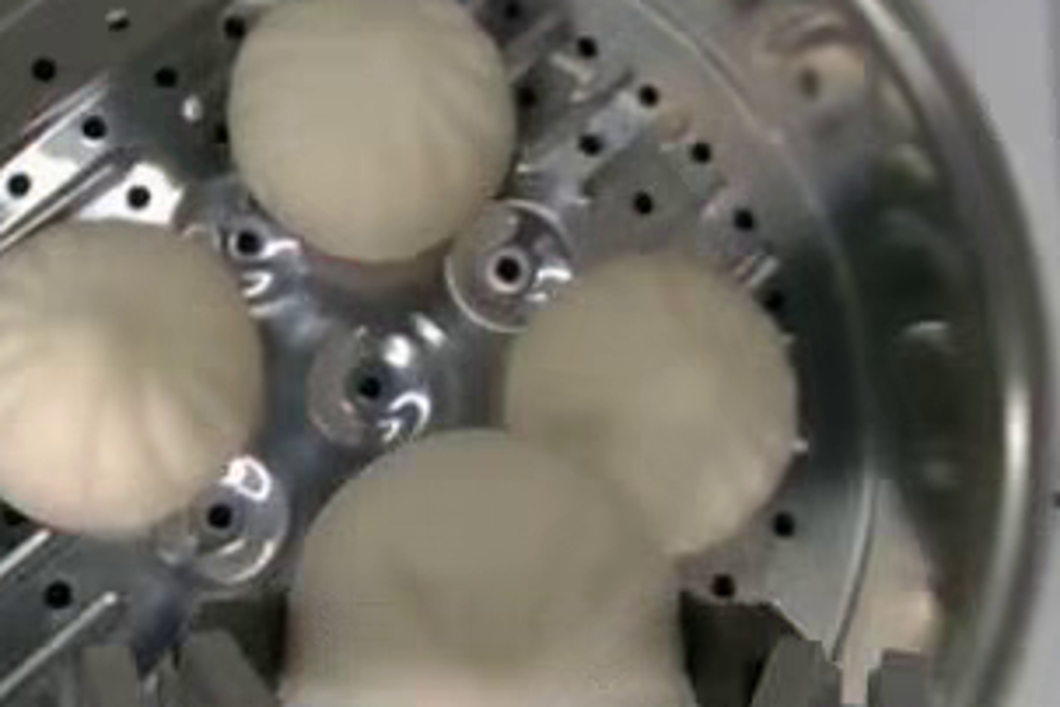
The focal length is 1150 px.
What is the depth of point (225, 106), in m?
0.322
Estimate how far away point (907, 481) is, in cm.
27.2
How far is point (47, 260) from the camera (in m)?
0.255
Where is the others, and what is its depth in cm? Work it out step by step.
Position in the image: (372, 106)
Edge pixels: (229, 117), (516, 117)
Size in pixels = 516 - 229 = 287 px
Physical size: about 7.2 cm
Depth = focal length * physical size / size in pixels = 1150 * 7.2 / 287 = 28.9 cm
